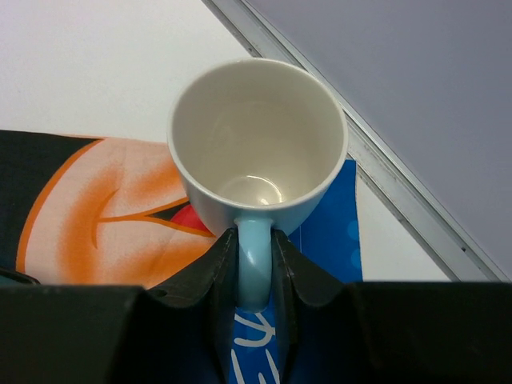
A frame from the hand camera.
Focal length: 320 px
Forward distance along the tool axis, fingertips to the mug at 256,144?
a) 0.064 m
b) 0.035 m
a) 0.064 m
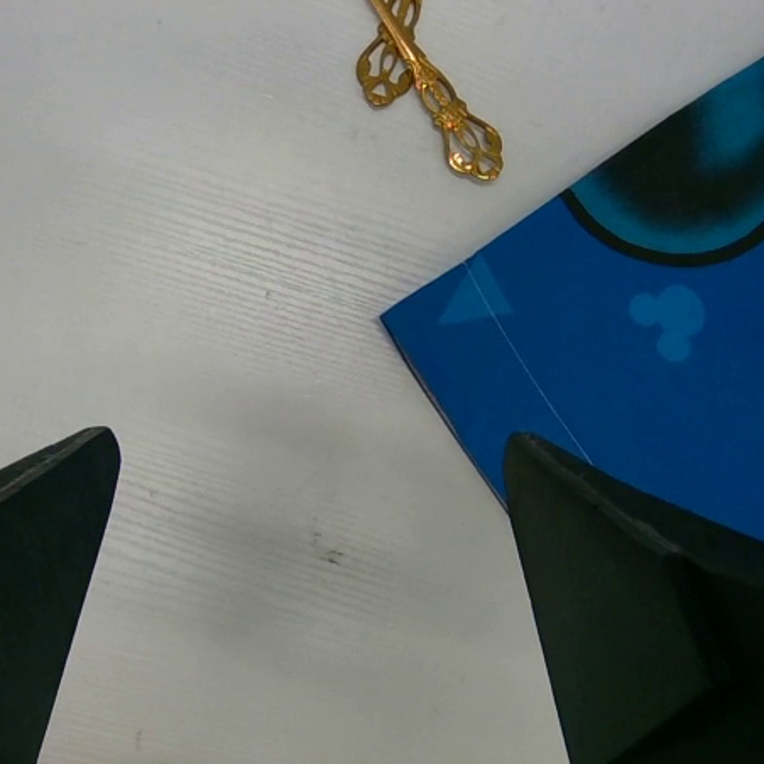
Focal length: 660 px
Forward distance along the tool axis, fingertips to the small pale-blue mouse-head sign at 671,318?
a) 0.305 m
b) 0.082 m
c) 0.197 m
d) 0.127 m
d) 0.127 m
